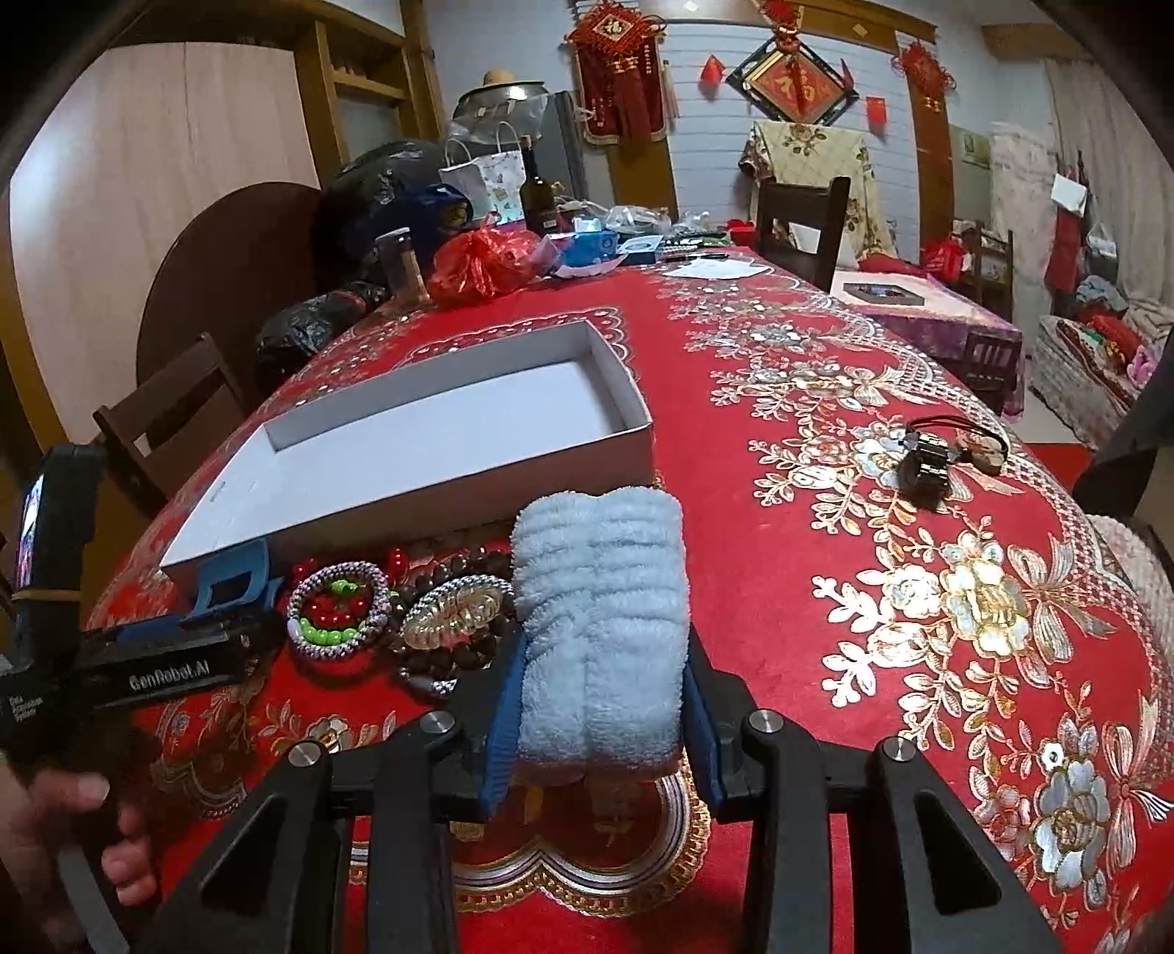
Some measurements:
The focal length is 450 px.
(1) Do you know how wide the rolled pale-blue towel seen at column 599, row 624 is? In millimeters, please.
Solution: 40 millimeters.
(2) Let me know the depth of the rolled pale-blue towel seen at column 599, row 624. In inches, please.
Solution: 4.1 inches.
